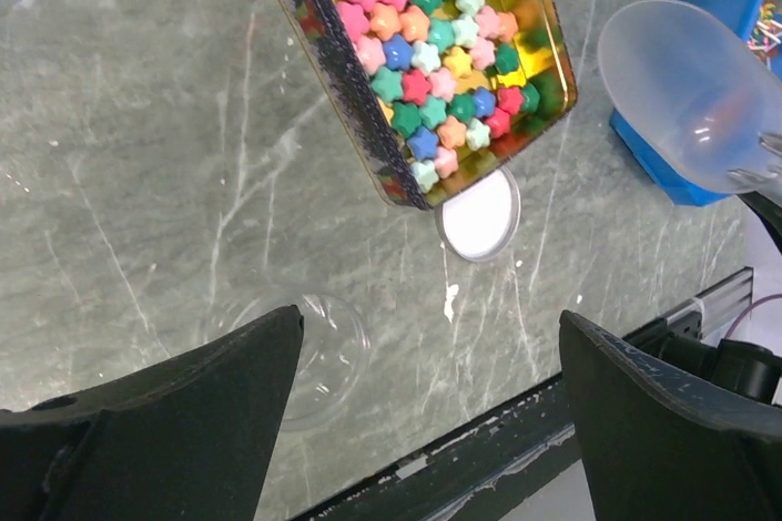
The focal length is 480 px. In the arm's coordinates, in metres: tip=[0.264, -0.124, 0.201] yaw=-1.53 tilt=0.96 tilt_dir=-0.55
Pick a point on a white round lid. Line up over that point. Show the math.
White round lid: pixel (477, 218)
Spot straight below the gripper: (250, 256)
Error right in the image ≈ 0.184 m
Error up in the image ≈ 0.020 m
Image right, in the arm's axes = (cos(yaw), sin(yaw)) = (cos(-1.53), sin(-1.53)) = (0.041, -0.999)
Image up, in the arm's axes = (-sin(yaw), cos(yaw)) = (0.999, 0.041)
Move = error right × image right + error up × image up = 0.184 × (0.041, -0.999) + 0.020 × (0.999, 0.041) = (0.028, -0.183) m
New position = tip + move = (0.264, -0.124) + (0.028, -0.183) = (0.292, -0.307) m
Distance to move = √(0.028² + (-0.183)²) = 0.185 m
Already lined up (within 0.02 m)? 0.185 ≥ 0.02, so no
